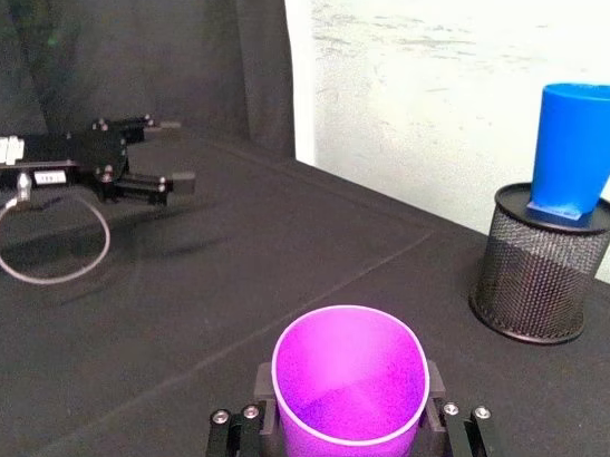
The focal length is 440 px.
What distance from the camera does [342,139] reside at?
1.02 meters

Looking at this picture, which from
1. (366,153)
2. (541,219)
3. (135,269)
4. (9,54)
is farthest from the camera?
(366,153)

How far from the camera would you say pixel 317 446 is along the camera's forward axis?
0.424ft

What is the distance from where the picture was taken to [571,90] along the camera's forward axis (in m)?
0.31

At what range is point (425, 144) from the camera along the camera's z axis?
0.83 m

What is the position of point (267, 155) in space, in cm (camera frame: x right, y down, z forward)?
(-6.2, -11.9, 72.3)

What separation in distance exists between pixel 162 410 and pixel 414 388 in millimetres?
189

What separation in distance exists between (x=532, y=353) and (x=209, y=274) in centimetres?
28.0

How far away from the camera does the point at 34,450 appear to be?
0.25 m

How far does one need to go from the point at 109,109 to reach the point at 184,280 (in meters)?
0.54

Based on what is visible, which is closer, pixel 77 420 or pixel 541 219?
pixel 77 420

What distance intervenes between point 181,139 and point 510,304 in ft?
2.15

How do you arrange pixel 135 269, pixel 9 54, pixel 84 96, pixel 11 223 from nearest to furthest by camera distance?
1. pixel 135 269
2. pixel 11 223
3. pixel 9 54
4. pixel 84 96

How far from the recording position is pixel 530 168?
684mm

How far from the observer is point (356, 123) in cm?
96.7

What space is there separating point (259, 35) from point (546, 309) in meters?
0.79

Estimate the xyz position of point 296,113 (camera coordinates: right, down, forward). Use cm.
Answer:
(-2.1, -27.5, 105.4)

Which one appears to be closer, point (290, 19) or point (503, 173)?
point (503, 173)

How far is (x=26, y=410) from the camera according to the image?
10.96 inches

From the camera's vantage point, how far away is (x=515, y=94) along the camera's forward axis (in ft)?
2.19

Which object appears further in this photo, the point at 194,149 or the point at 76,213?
the point at 194,149

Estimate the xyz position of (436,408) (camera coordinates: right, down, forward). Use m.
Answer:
(0.043, 0.060, 0.142)

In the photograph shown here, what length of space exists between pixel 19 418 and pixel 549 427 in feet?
1.07
